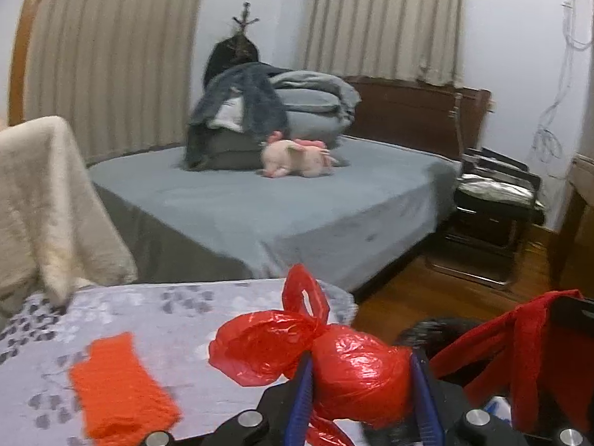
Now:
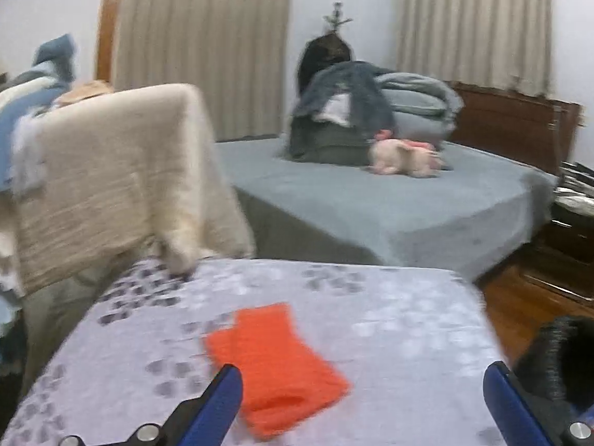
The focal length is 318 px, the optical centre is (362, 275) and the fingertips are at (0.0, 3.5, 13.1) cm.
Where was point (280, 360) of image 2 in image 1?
[120, 389]
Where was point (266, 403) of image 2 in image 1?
[105, 431]
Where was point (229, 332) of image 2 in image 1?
[86, 364]
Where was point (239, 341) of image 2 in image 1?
[91, 373]
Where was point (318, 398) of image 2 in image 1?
[152, 424]
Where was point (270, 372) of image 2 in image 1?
[111, 401]
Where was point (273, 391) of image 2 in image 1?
[108, 420]
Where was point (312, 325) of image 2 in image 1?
[160, 351]
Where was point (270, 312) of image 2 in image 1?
[117, 342]
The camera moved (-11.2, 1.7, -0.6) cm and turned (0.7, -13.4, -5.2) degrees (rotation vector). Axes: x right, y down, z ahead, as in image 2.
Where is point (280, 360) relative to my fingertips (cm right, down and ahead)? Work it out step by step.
Match in image 1: (120, 389)
Lens distortion: too large to triangulate
Depth ~ 28.1 cm
Right of the camera ~ -7.6 cm
Down from the camera ~ 7.9 cm
Offset = (right, down, depth) - fingertips = (-7.6, 7.9, 28.1) - (0.0, 3.5, 13.1) = (-7.6, 4.4, 15.0) cm
Is that point where the fingertips would close? no
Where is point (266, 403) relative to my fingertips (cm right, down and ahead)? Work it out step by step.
Match in image 1: (105, 431)
Lens distortion: too large to triangulate
Depth ~ 24.3 cm
Right of the camera ~ -8.1 cm
Down from the camera ~ 10.7 cm
Offset = (right, down, depth) - fingertips = (-8.1, 10.7, 24.3) - (0.0, 3.5, 13.1) = (-8.1, 7.2, 11.2) cm
Is that point where the fingertips would close? no
